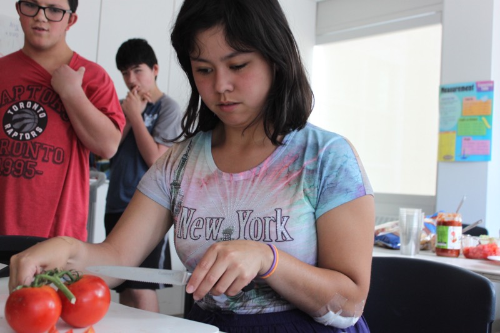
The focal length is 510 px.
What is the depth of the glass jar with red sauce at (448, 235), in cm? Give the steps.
Edge pixels: (450, 213), (447, 257)
Actual size ≈ 17.4 cm
Size in the image = √((450 − 447)² + (257 − 213)²) = 44 px
Depth = focal length × actual size / size in the image = 510 × 17.4 / 44 = 201.7 cm
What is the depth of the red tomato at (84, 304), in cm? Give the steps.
Edge pixels: (84, 274), (84, 327)
Actual size ≈ 7.8 cm
Size in the image = 327 − 274 = 53 px
Depth = focal length × actual size / size in the image = 510 × 7.8 / 53 = 75.1 cm
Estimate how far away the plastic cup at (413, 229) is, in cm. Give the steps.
Edge pixels: (412, 208), (411, 256)
Actual size ≈ 19.4 cm
Size in the image = √((412 − 411)² + (256 − 208)²) = 48 px
Depth = focal length × actual size / size in the image = 510 × 19.4 / 48 = 206.1 cm
